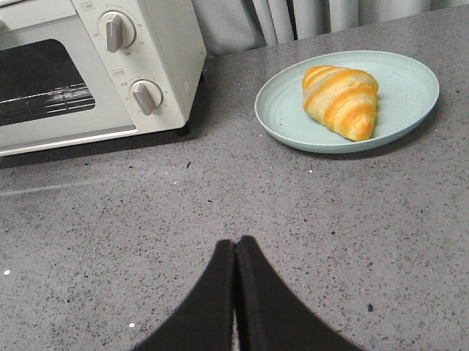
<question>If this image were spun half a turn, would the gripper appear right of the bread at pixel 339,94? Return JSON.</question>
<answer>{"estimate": "yes"}</answer>
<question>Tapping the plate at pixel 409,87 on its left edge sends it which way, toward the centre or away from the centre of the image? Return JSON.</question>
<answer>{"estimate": "away from the centre"}</answer>
